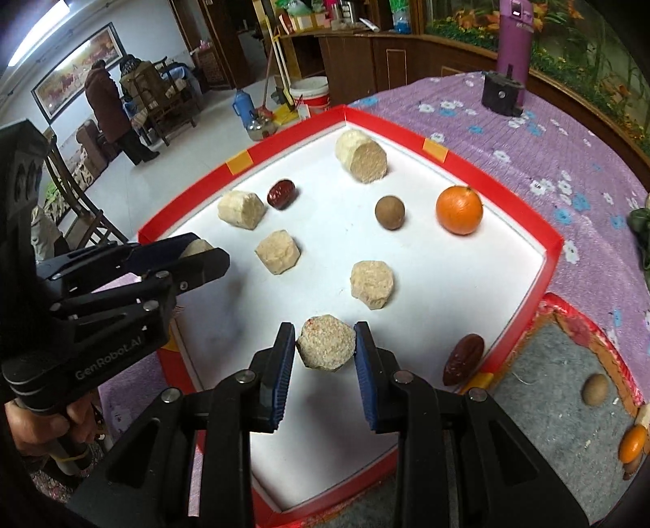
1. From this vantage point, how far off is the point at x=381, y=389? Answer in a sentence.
I'd say 2.9 inches.
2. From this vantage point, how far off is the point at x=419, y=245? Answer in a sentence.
I'd say 6.3 inches.
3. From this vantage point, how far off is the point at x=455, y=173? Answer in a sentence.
I'd say 7.1 inches.
